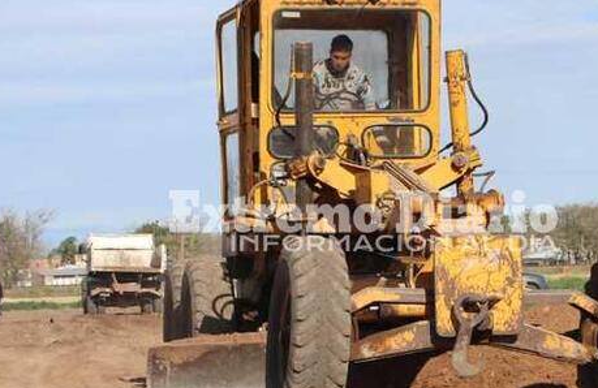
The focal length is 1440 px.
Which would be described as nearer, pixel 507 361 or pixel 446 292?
pixel 446 292

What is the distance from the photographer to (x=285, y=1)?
11.3m

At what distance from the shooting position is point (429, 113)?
11.3m

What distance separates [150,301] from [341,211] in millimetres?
30710

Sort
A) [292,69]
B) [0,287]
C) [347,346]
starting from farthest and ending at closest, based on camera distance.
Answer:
[0,287], [292,69], [347,346]

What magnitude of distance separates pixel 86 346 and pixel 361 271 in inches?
503

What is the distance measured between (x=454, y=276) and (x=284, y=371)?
1293mm

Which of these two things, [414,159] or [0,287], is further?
[0,287]

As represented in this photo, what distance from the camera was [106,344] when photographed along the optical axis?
23.7m

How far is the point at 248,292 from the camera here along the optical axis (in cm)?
1233

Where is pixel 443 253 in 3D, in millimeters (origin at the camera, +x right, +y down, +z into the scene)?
(893, 366, 8870)

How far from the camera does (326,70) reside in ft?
37.4

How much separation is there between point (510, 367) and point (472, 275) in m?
2.79

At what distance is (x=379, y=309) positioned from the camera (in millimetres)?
9427

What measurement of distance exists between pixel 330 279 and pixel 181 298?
500 cm

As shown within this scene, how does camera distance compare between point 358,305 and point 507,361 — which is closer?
point 358,305

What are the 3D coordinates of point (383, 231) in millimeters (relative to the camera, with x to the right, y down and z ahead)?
(584, 256, 9934)

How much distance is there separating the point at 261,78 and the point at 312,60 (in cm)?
117

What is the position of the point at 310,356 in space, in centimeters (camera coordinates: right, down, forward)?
(7, 100, 885)

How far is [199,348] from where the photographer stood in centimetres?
1088

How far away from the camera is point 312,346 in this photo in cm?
884

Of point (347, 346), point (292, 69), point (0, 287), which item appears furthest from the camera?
point (0, 287)

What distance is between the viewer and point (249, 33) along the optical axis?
38.7 feet
